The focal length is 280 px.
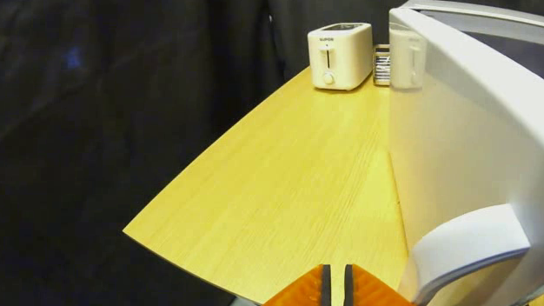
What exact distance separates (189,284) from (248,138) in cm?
62.8

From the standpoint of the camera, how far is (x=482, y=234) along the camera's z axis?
0.069 meters

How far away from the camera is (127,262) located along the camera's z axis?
0.617 metres

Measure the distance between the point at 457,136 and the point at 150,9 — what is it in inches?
25.74

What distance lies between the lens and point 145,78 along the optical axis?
1.857 feet

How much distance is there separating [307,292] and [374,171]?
0.305m

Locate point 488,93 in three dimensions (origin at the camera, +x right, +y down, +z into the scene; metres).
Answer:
(0.085, -0.028, 0.084)

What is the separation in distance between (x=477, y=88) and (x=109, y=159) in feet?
2.119

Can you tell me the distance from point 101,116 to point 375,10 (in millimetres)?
757

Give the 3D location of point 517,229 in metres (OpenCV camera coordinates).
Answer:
(0.079, 0.030, 0.062)

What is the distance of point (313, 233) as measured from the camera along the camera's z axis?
0.313 meters

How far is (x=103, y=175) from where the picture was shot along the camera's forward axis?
542 mm

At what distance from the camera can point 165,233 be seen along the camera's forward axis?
361 millimetres

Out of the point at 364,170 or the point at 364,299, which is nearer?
the point at 364,299

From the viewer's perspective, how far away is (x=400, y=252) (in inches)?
10.29

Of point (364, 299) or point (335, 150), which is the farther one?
point (335, 150)

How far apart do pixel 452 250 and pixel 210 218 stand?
1.099ft

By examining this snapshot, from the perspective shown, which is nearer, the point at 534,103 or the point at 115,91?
the point at 534,103

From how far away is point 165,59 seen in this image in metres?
0.587

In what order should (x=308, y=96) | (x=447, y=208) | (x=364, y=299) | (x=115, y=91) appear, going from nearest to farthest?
(x=364, y=299)
(x=447, y=208)
(x=115, y=91)
(x=308, y=96)

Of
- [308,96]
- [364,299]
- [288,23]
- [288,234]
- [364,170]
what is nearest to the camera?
[364,299]

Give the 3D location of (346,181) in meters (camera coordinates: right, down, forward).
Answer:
(0.103, 0.045, 0.376)

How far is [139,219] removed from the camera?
15.69 inches
